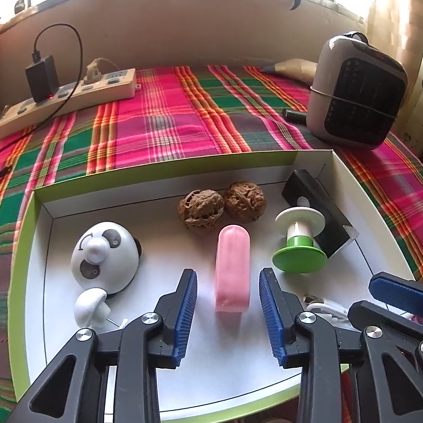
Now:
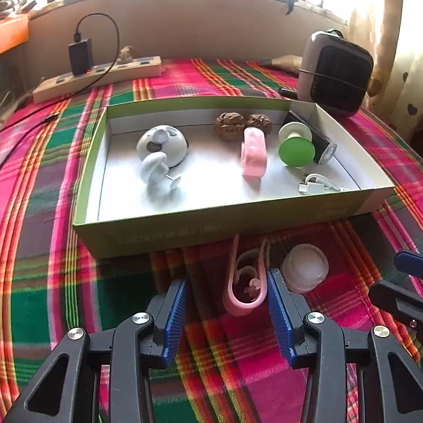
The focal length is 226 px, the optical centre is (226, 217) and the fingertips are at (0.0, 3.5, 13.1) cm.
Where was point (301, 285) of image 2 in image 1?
out of view
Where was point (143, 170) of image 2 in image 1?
[77, 320]
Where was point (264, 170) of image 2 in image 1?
[246, 307]
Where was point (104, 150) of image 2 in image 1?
[38, 253]
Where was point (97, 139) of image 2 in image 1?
[24, 243]
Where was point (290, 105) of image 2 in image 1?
[296, 157]
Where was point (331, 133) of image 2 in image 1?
[350, 201]
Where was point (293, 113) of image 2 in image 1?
[298, 175]
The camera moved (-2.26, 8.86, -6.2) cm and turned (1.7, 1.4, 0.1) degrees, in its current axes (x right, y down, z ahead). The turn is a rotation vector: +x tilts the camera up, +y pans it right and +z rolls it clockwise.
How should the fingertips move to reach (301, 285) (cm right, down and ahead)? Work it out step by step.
Match in image 1: out of view, so can't triangulate
Estimated depth ≈ 12.1 cm
Right of the camera ≈ 4.3 cm
Down from the camera ≈ 3.9 cm
From the fingertips = (right, down, depth) − fingertips = (4.3, 3.9, 12.1) − (0.0, 3.5, 13.1) = (4.3, 0.4, -1.0) cm
If I closed now, would that point be between the fingertips? maybe
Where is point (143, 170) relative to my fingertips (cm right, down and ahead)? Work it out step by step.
Match in image 1: (77, 320)
Lens distortion: too large to triangulate
Estimated depth ≈ 14.8 cm
Right of the camera ≈ -5.8 cm
Down from the camera ≈ -3.3 cm
From the fingertips = (right, down, depth) − fingertips = (-5.8, -3.3, 14.8) − (0.0, 3.5, 13.1) = (-5.8, -6.8, 1.7) cm
If I closed now, would that point be between the fingertips? no
